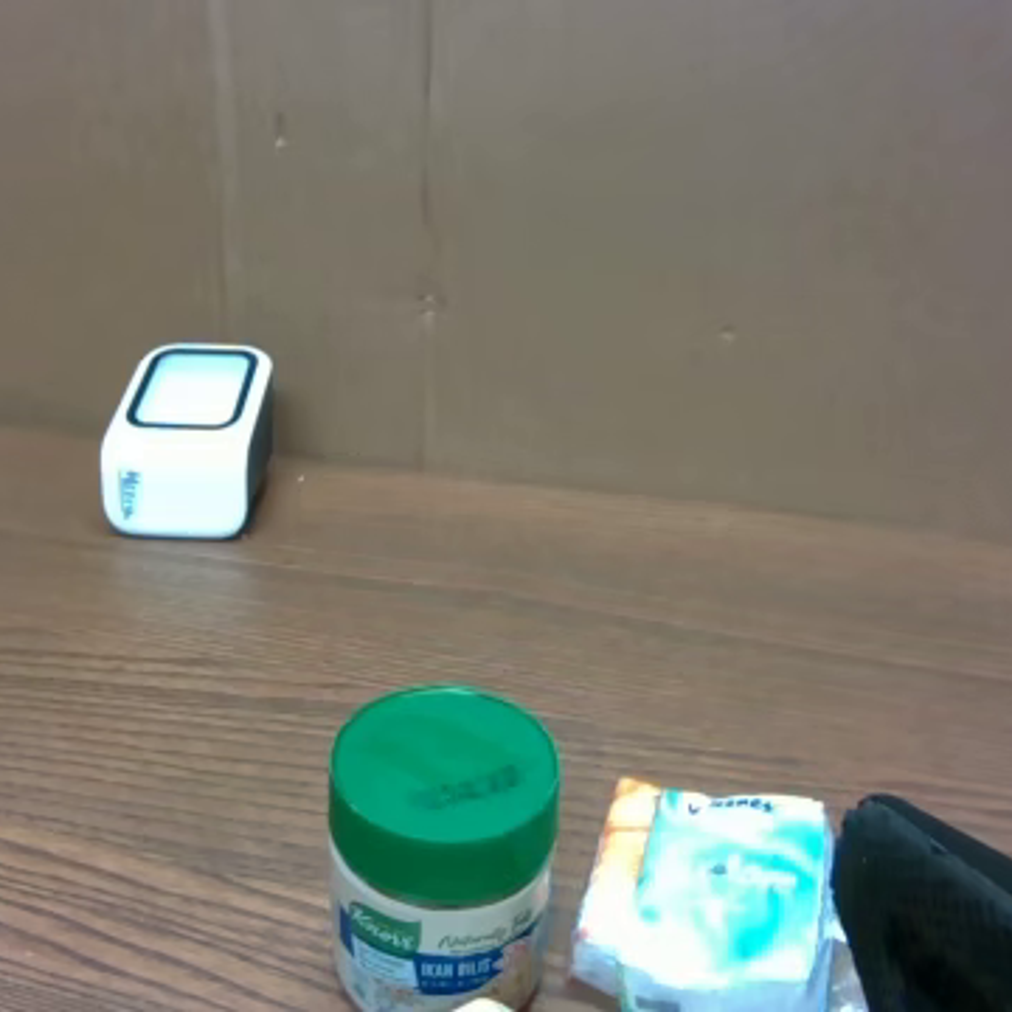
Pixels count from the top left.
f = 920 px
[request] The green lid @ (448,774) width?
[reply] Approximately 2.4 inches.
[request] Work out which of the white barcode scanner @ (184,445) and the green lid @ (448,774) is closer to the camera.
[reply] The green lid.
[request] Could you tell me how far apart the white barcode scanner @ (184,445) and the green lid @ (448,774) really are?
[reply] Approximately 13.2 inches.
